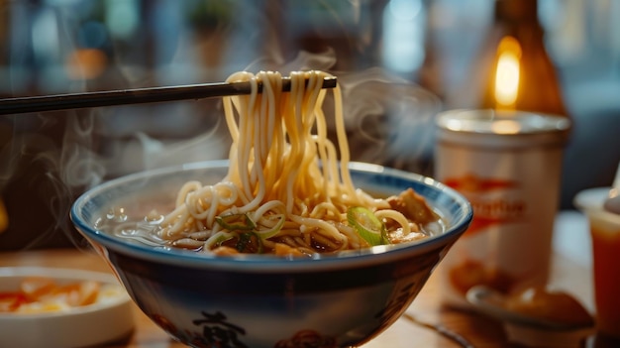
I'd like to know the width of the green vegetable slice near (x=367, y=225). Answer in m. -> 0.012 m.
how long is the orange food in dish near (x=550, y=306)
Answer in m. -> 0.050 m.
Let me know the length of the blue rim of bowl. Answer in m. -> 0.162 m.
